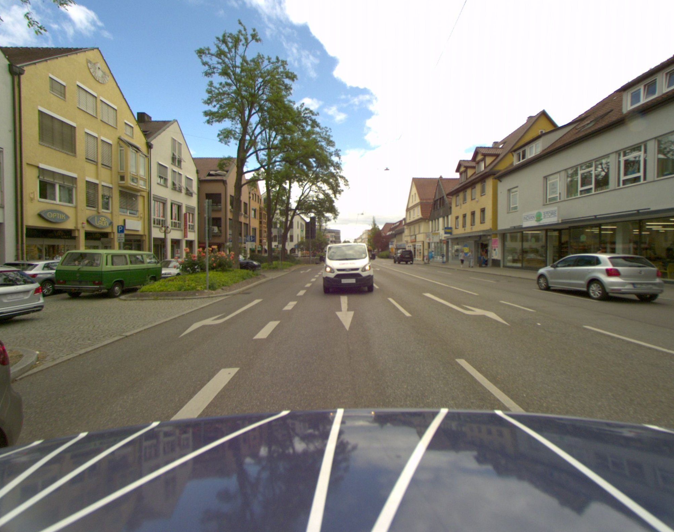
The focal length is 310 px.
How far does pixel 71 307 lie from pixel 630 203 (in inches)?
951

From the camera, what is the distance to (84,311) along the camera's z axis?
10.2 m

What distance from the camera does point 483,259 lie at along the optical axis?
28.3 m

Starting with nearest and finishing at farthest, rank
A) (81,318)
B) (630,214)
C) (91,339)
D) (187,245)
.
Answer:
(91,339) → (81,318) → (630,214) → (187,245)

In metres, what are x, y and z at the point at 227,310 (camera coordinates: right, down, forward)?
(-3.46, 1.41, 9.84)

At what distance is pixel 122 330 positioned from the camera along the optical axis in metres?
7.54

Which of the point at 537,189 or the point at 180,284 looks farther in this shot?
the point at 537,189

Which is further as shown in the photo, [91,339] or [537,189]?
[537,189]

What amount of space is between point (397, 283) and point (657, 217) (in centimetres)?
1185

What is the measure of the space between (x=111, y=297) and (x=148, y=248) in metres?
18.2

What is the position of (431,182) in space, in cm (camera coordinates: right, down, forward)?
(1707, -1522, 5511)

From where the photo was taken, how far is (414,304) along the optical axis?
9254 millimetres

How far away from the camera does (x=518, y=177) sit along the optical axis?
77.9 ft

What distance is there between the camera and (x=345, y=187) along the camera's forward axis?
34.6m

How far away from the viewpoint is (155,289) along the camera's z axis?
12271mm

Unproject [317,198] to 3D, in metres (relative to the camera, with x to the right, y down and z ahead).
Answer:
(-2.07, -7.42, 33.24)

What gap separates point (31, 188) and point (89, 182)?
14.0 feet

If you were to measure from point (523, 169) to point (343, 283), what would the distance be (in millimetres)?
20026

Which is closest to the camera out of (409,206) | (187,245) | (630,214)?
(630,214)

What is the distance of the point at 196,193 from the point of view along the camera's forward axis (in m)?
37.0

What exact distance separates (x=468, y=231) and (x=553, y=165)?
1392 centimetres

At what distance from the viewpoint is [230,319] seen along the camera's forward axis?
8.38m
